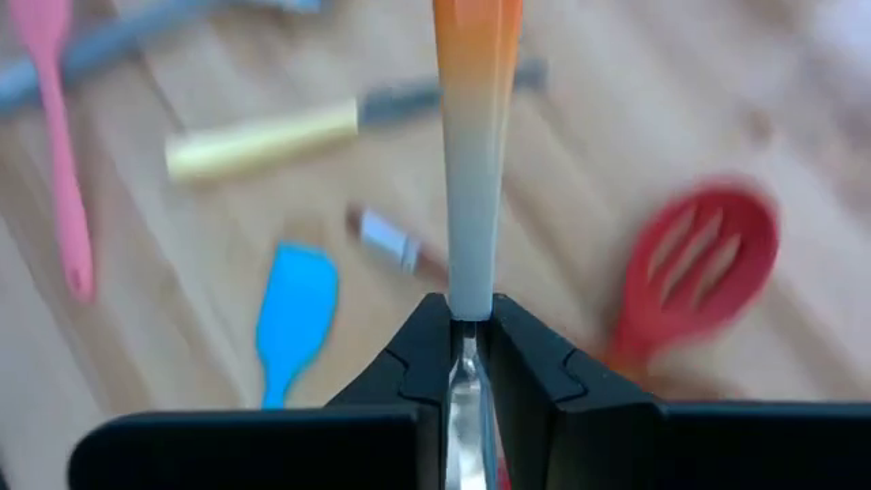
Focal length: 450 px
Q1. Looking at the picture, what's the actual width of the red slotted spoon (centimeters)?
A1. about 5.5 cm

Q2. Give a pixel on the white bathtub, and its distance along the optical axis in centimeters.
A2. This photo doesn't show any white bathtub.

